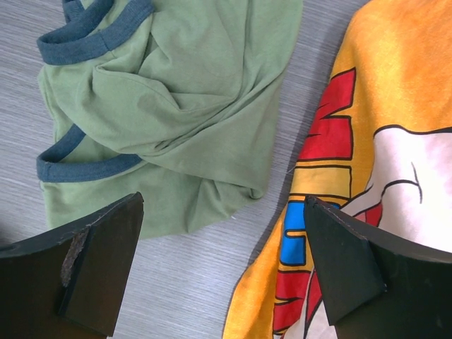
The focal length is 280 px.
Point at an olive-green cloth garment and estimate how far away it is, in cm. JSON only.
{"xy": [160, 88], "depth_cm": 21.6}
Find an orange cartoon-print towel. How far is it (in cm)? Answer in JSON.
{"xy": [376, 157], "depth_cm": 16.9}
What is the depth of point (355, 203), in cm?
20.8
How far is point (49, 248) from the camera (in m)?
0.074
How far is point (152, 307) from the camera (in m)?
0.265
